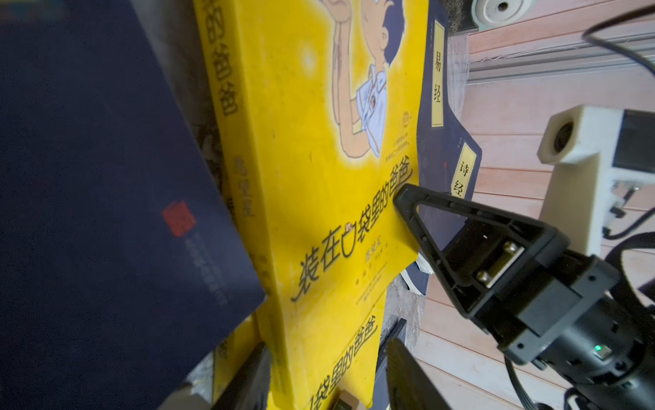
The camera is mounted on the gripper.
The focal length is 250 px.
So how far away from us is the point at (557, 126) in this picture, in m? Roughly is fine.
approximately 0.16 m
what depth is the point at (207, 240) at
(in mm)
approximately 65 mm
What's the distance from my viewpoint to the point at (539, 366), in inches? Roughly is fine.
approximately 5 in
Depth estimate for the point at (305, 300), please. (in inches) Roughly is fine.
approximately 4 in
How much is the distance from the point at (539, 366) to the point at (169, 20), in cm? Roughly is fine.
approximately 23 cm
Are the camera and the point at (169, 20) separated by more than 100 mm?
no
